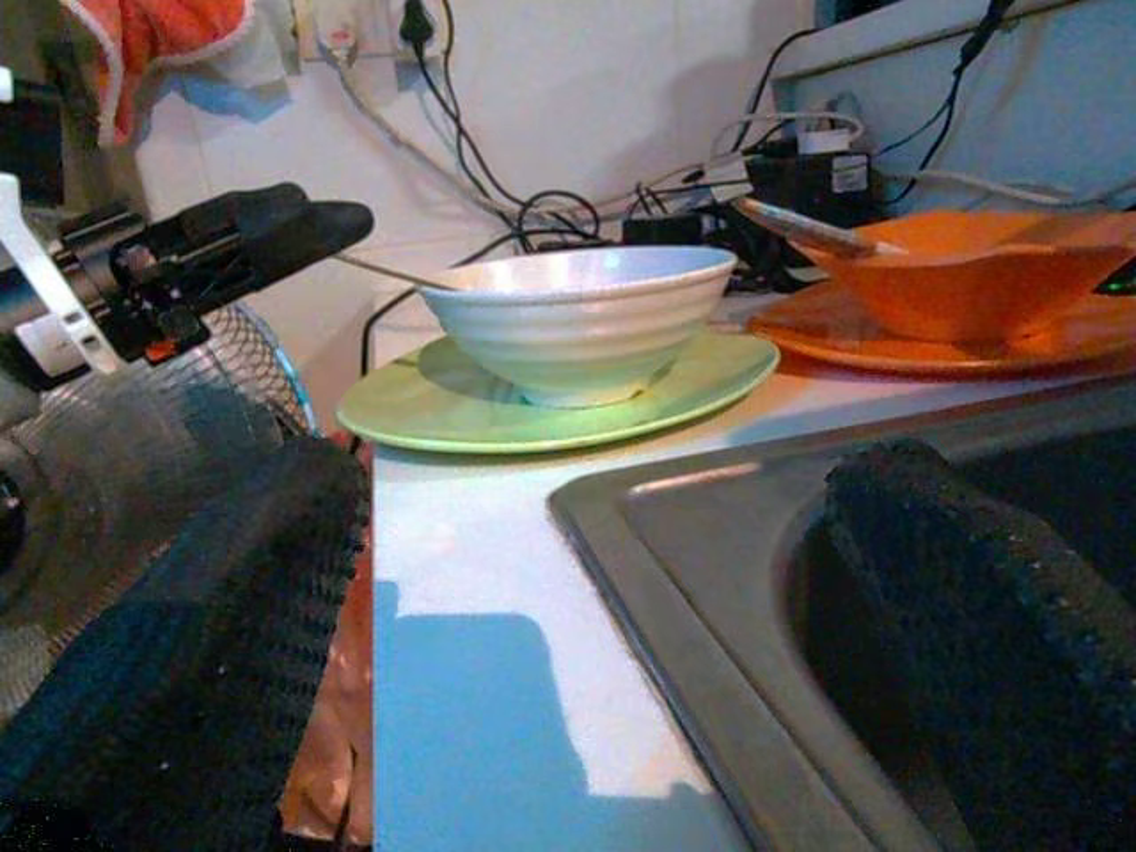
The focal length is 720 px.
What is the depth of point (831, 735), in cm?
14.0
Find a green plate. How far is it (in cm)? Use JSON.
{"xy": [432, 400], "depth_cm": 38.4}
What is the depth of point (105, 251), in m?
0.296
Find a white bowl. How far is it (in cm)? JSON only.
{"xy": [581, 323], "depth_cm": 30.3}
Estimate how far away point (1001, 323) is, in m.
0.370
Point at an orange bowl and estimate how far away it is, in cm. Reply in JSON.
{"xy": [980, 274], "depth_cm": 33.9}
